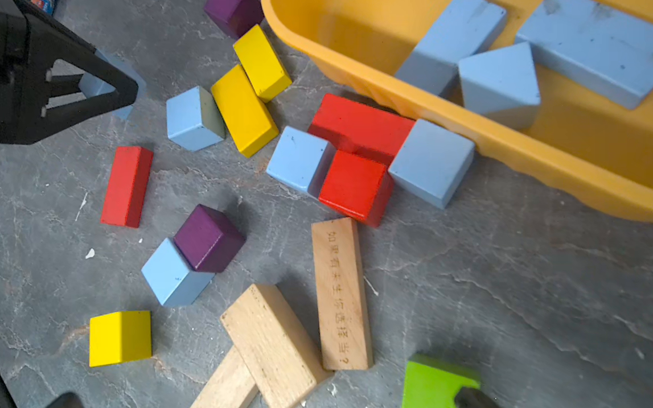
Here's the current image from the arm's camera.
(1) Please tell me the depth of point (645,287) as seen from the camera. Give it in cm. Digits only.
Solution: 19.0
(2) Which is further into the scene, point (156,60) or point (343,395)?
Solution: point (156,60)
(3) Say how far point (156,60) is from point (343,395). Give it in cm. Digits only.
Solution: 28.7
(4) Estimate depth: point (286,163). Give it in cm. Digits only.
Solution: 22.3
